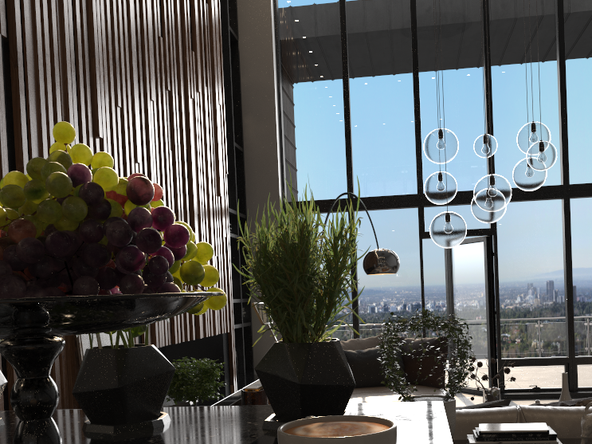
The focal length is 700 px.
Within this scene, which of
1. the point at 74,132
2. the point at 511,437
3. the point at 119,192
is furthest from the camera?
the point at 511,437

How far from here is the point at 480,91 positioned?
8672mm

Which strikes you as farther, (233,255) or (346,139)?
(346,139)

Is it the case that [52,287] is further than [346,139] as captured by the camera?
No

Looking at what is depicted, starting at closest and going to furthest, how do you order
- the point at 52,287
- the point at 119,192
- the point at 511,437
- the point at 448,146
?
the point at 52,287
the point at 119,192
the point at 511,437
the point at 448,146

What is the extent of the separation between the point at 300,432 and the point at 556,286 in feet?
27.4

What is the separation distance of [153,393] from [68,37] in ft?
11.5

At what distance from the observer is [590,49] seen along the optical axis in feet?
27.9

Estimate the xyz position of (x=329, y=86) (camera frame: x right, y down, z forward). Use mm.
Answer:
(423, -1667, 9001)

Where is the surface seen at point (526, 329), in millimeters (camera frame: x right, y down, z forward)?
(2797, 1298, 8289)

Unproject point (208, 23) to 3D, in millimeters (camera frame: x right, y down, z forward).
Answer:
(-833, -1874, 7027)

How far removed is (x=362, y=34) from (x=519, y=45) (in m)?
1.91

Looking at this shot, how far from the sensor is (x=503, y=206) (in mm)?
4463

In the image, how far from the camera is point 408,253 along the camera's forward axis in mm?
8621

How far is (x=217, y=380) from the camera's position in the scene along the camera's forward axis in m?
6.73

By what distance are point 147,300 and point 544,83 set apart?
28.7 feet

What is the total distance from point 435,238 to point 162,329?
211cm

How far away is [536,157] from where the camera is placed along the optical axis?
4.43 metres

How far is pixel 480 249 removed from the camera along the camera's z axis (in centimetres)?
860

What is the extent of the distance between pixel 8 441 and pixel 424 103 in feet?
27.1

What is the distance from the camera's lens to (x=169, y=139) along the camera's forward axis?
567cm

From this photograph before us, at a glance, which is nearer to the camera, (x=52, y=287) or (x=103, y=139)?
(x=52, y=287)

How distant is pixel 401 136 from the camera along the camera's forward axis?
28.8 ft
